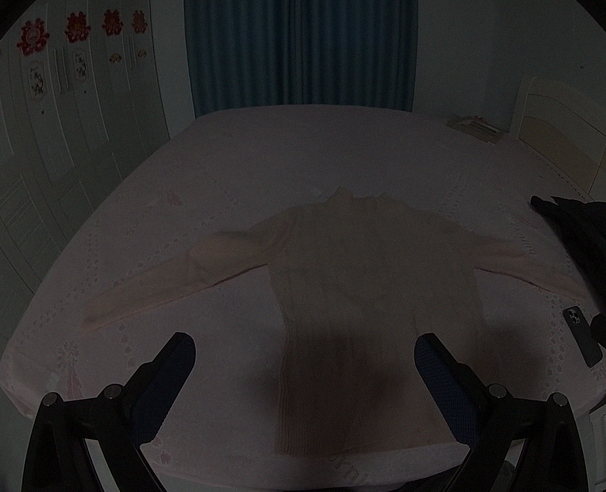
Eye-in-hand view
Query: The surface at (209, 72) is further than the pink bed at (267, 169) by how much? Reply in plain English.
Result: 100.3 centimeters farther.
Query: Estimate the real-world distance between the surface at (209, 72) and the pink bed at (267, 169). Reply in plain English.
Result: About 172.4 centimeters apart.
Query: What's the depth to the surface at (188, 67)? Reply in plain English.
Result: That's 169.3 centimeters.
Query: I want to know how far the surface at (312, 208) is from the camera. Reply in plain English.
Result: Roughly 56.3 centimeters.
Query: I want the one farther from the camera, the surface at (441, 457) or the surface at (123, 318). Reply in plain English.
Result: the surface at (123, 318)
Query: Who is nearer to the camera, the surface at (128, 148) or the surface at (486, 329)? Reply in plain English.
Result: The surface at (486, 329) is closest.
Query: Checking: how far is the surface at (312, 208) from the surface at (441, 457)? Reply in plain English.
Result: That's roughly 50.7 centimeters.
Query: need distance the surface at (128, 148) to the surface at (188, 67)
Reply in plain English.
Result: approx 84.2 centimeters
